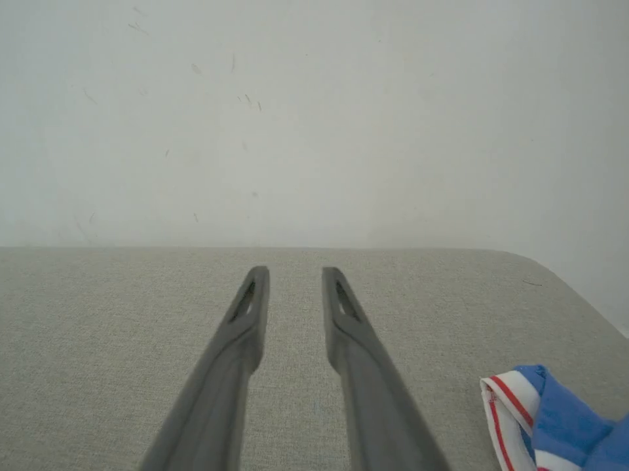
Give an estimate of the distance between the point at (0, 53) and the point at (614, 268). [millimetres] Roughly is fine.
1208mm

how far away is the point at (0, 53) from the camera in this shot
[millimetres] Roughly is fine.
503mm

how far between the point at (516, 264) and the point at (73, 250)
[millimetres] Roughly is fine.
678mm

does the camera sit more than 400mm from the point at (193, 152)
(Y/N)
Y

